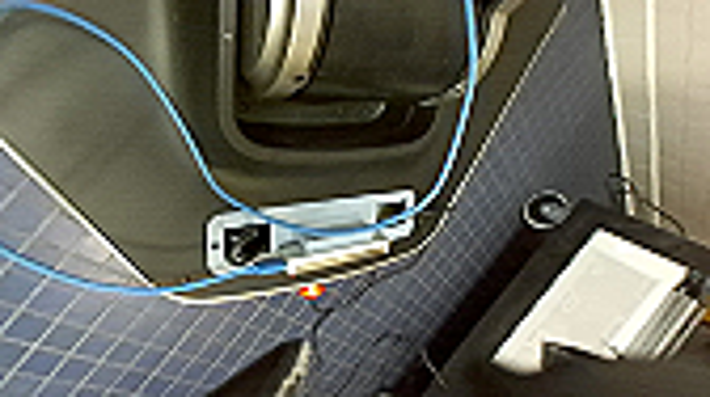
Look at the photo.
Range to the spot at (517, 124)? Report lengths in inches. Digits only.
41.3

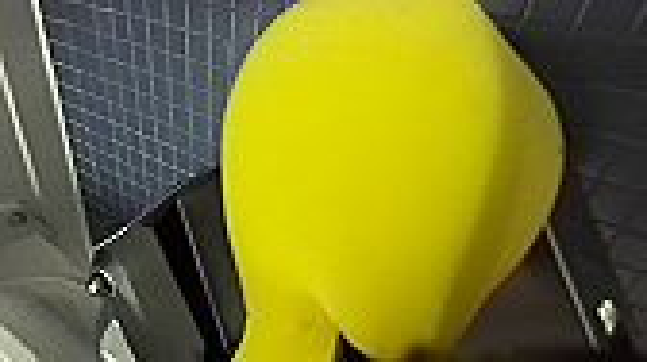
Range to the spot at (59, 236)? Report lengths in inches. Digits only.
39.3

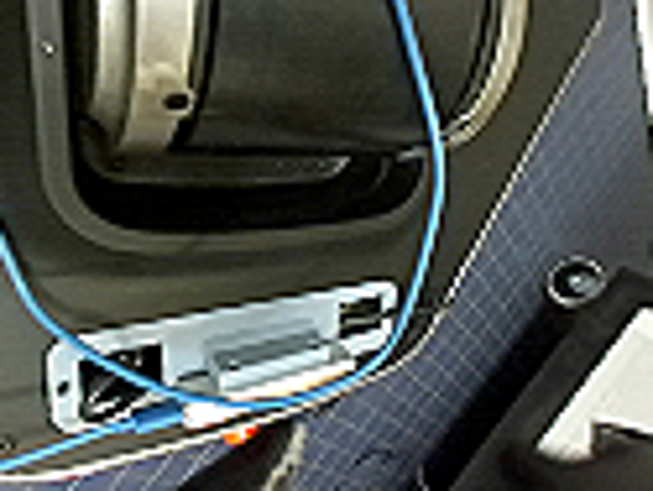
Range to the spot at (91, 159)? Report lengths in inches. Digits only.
9.7

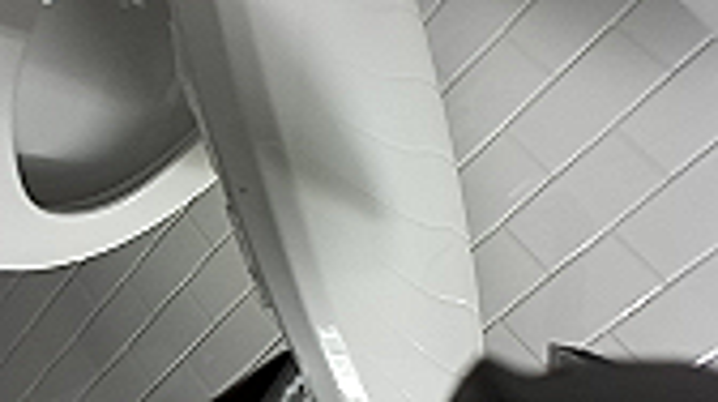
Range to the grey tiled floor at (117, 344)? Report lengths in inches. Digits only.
21.5

